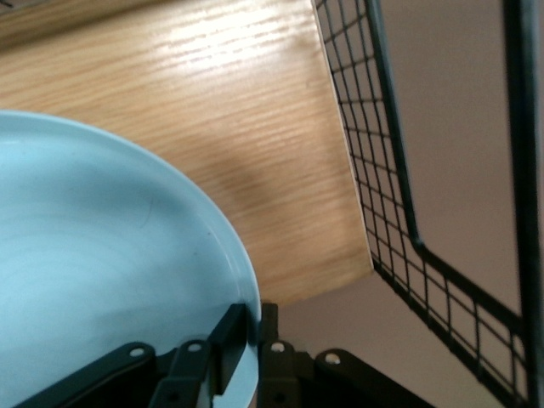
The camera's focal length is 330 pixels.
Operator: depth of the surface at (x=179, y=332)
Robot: 14.8 cm
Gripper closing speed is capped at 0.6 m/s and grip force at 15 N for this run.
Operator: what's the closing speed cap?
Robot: The closing speed is capped at 0.6 m/s.
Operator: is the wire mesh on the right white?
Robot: no, the mesh is black
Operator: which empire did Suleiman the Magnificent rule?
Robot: the Ottoman Empire
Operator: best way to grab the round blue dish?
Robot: pinch it by the rim
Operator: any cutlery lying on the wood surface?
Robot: no, none visible
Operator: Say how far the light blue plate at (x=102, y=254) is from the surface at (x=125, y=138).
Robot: 4.9 cm
